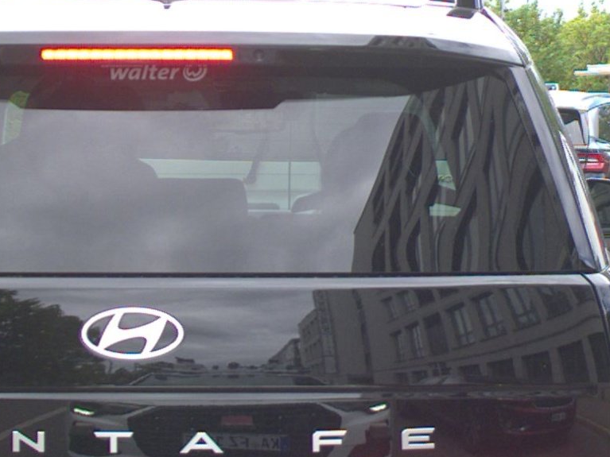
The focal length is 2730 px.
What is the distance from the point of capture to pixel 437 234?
15.4ft

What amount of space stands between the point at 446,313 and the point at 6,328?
0.71 metres

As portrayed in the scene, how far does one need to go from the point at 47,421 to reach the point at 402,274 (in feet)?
2.10

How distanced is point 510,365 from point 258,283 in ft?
1.40

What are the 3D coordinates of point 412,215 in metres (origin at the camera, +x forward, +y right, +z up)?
(4.78, 0.19, 0.02)

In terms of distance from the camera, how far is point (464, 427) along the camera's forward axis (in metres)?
4.48

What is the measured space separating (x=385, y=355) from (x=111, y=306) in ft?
1.45

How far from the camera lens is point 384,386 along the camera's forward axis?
4374 millimetres

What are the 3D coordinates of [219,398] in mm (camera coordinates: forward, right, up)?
(4314, -135, -267)

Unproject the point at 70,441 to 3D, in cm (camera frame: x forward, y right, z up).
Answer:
(442, -38, -34)

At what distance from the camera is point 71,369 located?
14.2 feet

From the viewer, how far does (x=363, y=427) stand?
434 cm

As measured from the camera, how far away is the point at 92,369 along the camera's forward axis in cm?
435

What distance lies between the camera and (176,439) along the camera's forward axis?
435 centimetres

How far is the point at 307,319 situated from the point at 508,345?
1.08 ft

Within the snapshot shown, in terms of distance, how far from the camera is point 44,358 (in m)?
4.29

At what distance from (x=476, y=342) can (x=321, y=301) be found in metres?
0.34

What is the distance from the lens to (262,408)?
431cm
